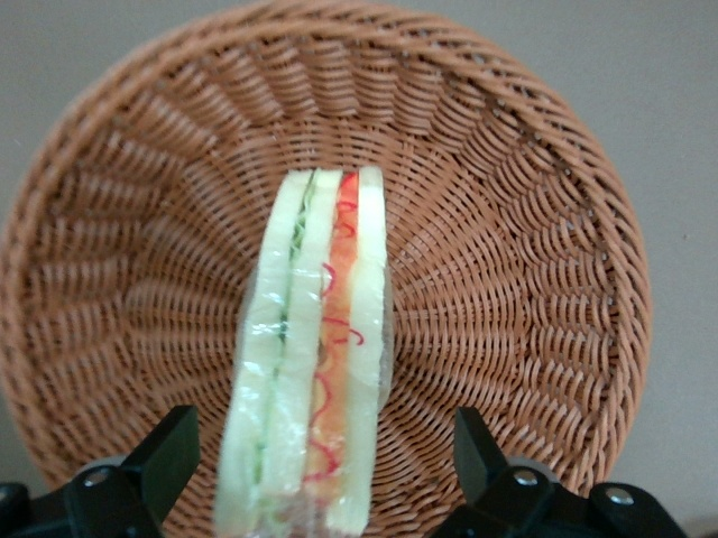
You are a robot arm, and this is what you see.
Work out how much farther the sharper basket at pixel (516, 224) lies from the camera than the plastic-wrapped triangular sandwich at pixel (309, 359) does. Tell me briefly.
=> 0.082 m farther.
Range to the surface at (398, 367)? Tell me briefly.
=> Roughly 0.238 m from the viewpoint.
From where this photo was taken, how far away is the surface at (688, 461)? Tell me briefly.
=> Estimated at 0.268 m.
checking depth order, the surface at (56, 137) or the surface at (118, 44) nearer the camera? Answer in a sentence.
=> The nearer one is the surface at (56, 137).
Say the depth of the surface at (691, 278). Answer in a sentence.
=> That's 0.250 m.
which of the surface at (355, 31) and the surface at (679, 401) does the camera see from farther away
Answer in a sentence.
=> The surface at (679, 401) sits farther back.
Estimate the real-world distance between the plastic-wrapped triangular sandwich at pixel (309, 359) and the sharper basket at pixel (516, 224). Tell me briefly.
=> roughly 0.138 m
